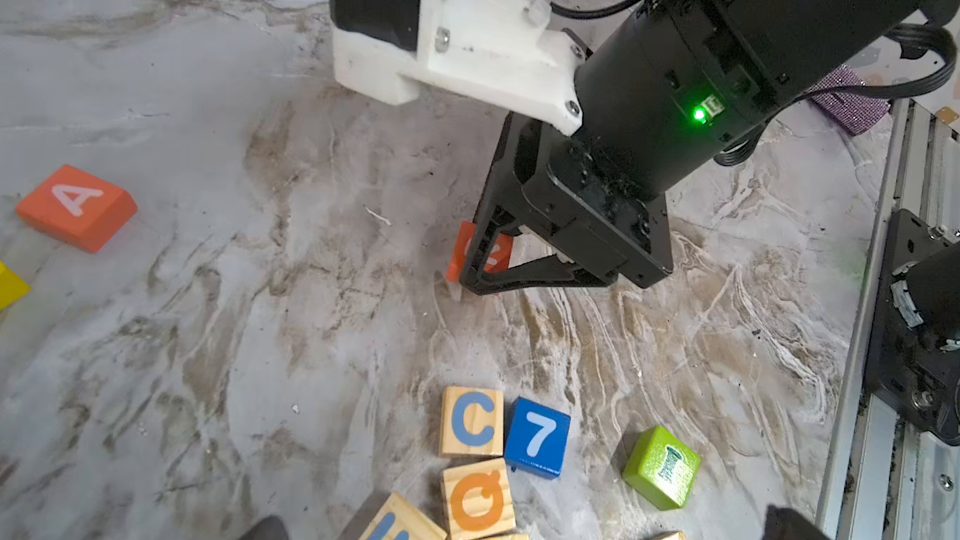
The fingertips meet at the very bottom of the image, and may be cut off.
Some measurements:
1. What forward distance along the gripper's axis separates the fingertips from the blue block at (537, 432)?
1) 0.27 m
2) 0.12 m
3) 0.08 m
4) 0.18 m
2
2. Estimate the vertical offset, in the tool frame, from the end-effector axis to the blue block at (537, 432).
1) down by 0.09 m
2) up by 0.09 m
1
